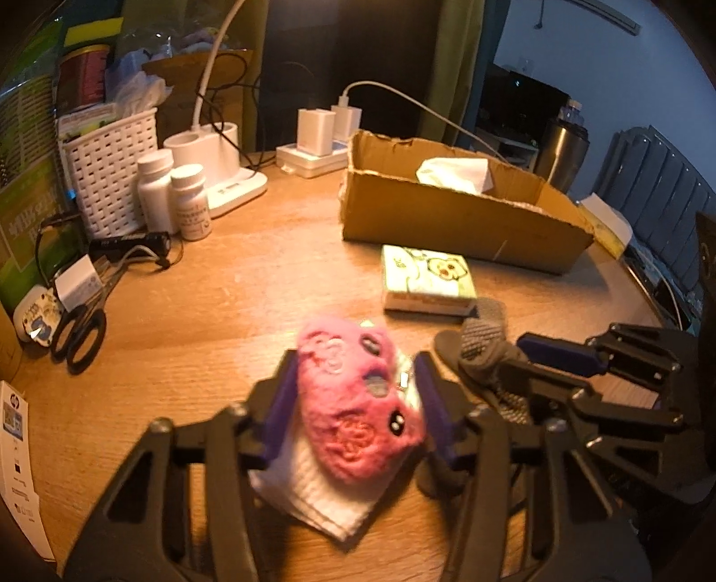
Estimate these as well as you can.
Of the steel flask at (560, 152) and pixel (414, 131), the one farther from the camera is pixel (414, 131).
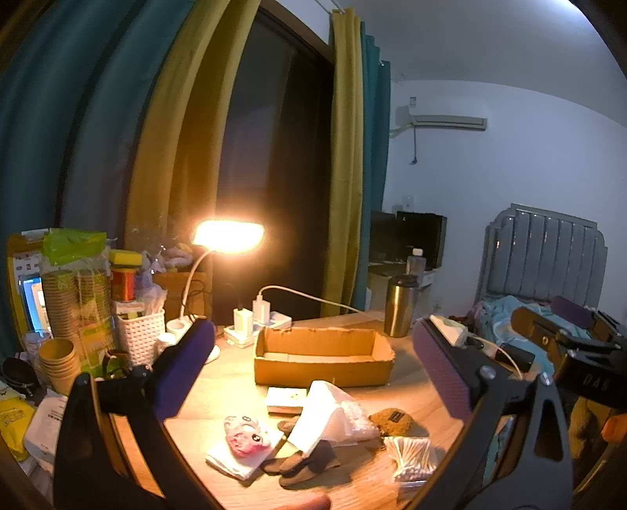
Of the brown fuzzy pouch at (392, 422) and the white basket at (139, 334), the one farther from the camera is the white basket.
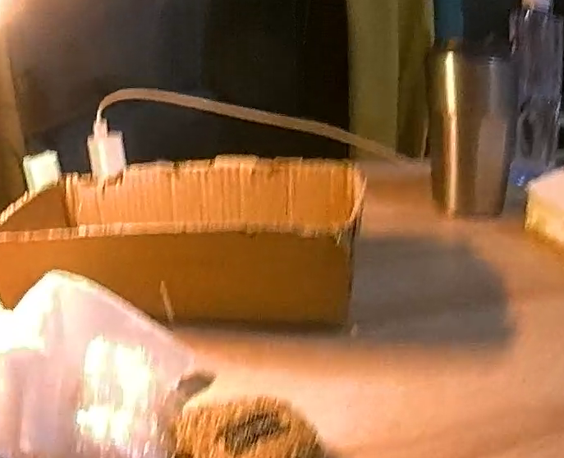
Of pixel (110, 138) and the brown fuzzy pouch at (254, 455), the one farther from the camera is pixel (110, 138).
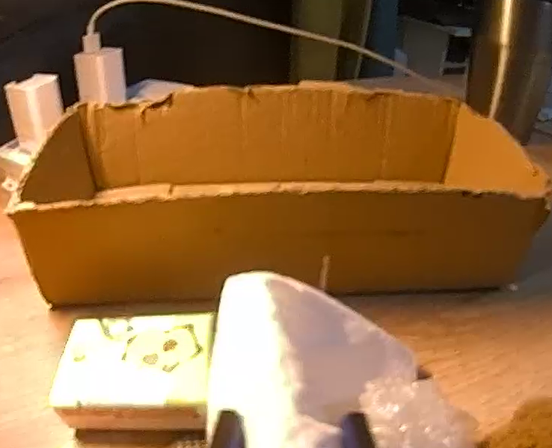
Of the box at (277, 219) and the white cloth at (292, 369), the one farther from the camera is the box.
